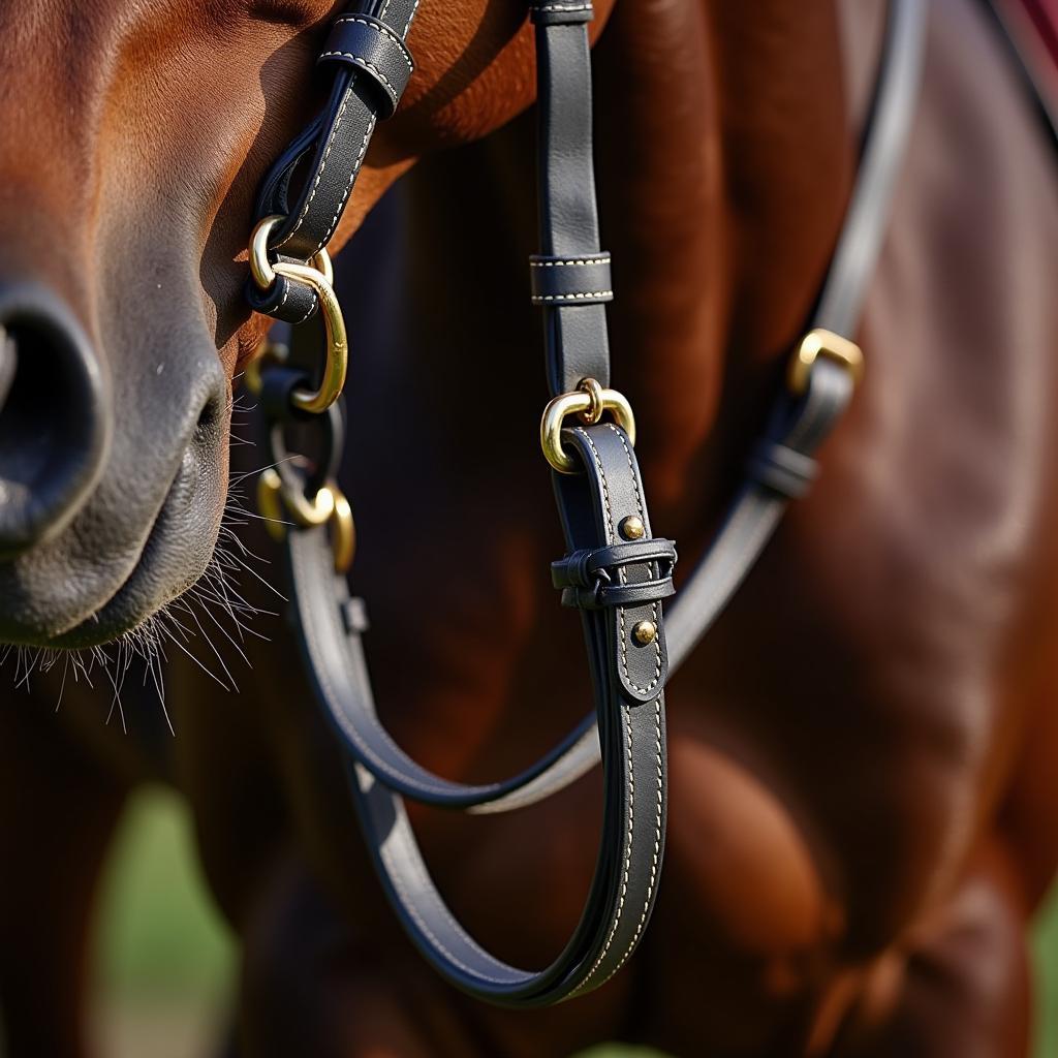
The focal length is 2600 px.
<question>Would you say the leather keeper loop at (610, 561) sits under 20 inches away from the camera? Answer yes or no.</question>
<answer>no</answer>
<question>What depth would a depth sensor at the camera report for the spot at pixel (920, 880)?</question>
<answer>36.6 inches</answer>
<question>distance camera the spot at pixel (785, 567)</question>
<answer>36.2 inches</answer>
